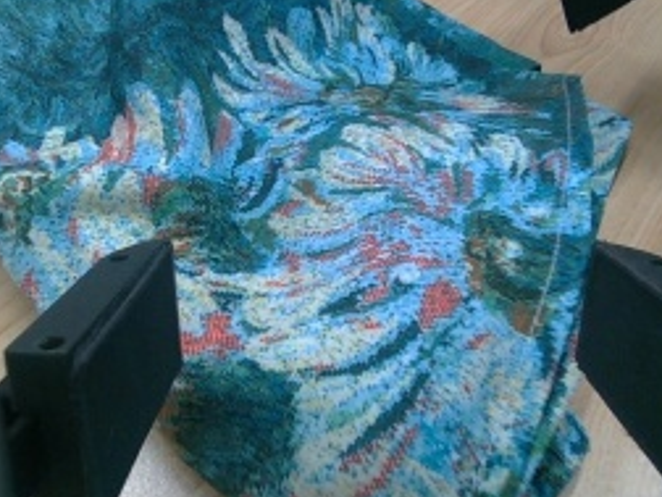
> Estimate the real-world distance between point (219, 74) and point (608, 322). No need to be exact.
6 in
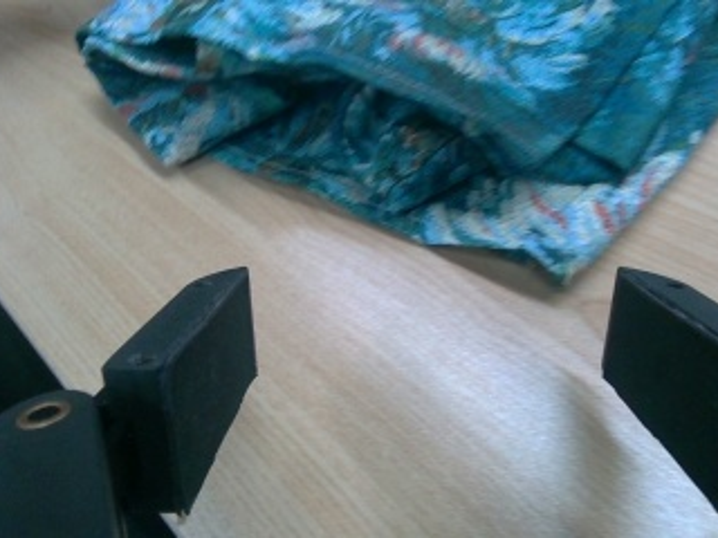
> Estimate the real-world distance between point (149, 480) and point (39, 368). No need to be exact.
4 in
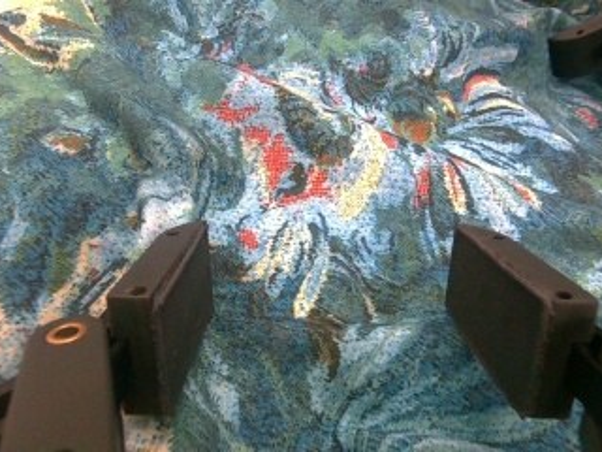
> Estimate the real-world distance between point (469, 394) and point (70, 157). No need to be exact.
5 in
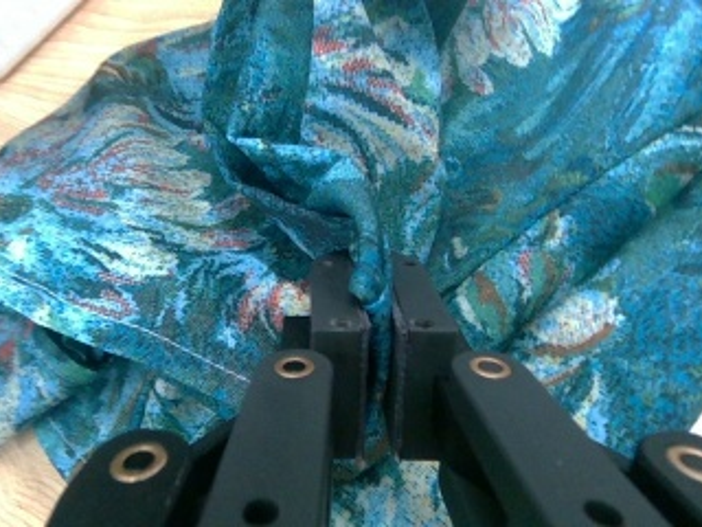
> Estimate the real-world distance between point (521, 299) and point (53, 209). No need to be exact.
5 in
